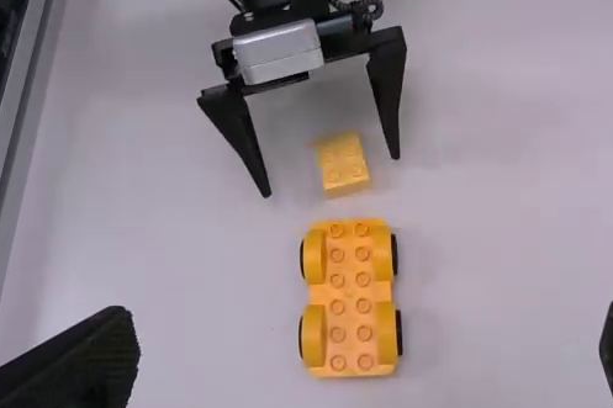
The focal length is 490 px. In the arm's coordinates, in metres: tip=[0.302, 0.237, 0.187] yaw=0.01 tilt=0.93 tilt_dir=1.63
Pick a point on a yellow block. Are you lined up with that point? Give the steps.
Yellow block: pixel (342, 157)
Spot straight below the gripper: (395, 379)
Offset right in the image ≈ -0.032 m
Offset up in the image ≈ 0.141 m
Image right, in the arm's axes = (cos(yaw), sin(yaw)) = (cos(0.01), sin(0.01)) = (1.000, 0.010)
Image up, in the arm's axes = (-sin(yaw), cos(yaw)) = (-0.010, 1.000)
Move = offset right * image right + offset up * image up = -0.032 * (1.000, 0.010) + 0.141 * (-0.010, 1.000) = (-0.033, 0.141) m
Target = tip + move = (0.302, 0.237) + (-0.033, 0.141) = (0.269, 0.378) m
Length of the move = sqrt((-0.033)^2 + 0.141^2) = 0.145 m
Lined up (within 0.02 m)? 0.145 >= 0.02, so no
